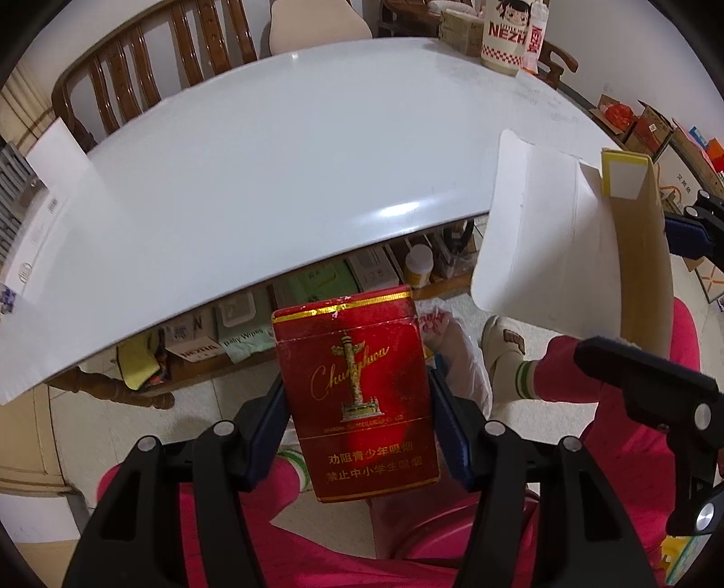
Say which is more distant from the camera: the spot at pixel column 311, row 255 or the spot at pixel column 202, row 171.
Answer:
the spot at pixel column 202, row 171
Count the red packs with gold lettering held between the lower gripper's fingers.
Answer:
There is one red pack held there.
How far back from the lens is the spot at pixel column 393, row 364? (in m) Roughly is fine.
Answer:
0.10 metres
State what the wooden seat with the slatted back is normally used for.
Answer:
It is normally used for sitting on.
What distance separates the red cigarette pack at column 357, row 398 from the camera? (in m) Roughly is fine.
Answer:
0.10 metres
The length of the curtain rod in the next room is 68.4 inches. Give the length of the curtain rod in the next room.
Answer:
The curtain rod in the next room is 68.4 inches long.
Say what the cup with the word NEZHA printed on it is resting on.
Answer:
The cup is on the white table.
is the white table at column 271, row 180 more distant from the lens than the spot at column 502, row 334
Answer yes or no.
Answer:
no
